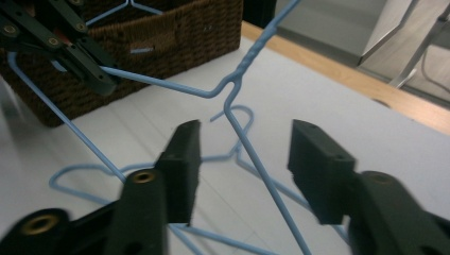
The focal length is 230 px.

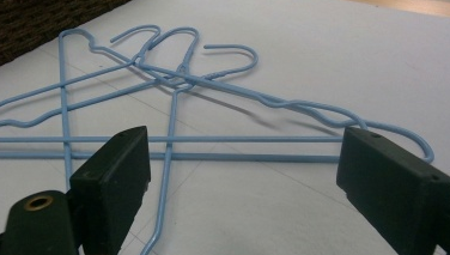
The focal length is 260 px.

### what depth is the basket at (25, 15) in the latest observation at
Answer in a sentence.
Relative to the camera, the basket at (25, 15) in the latest observation sits at a depth of 30.5 centimetres.

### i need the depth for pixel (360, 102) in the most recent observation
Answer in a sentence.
Along the camera's viewing axis, pixel (360, 102) in the most recent observation is 23.2 centimetres out.

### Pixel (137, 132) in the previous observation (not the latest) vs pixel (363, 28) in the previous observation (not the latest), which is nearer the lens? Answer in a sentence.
Weighing pixel (137, 132) in the previous observation (not the latest) against pixel (363, 28) in the previous observation (not the latest) for camera distance, the nearer is pixel (137, 132) in the previous observation (not the latest).

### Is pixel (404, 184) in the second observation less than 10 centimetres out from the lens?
Yes

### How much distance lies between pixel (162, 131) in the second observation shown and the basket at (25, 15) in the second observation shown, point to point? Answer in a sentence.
Measured in 3D, the distance from pixel (162, 131) in the second observation shown to the basket at (25, 15) in the second observation shown is 24.4 centimetres.

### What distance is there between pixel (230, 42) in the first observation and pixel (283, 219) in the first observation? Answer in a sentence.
Pixel (230, 42) in the first observation and pixel (283, 219) in the first observation sit about 34.5 centimetres from each other.

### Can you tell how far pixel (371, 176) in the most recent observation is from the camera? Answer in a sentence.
From the lens, pixel (371, 176) in the most recent observation is about 8.2 centimetres away.

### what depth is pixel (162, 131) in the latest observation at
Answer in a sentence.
In camera coordinates, pixel (162, 131) in the latest observation has a depth of 22.3 centimetres.

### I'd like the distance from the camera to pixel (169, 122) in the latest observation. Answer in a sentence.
The distance from the camera to pixel (169, 122) in the latest observation is 22.8 centimetres.

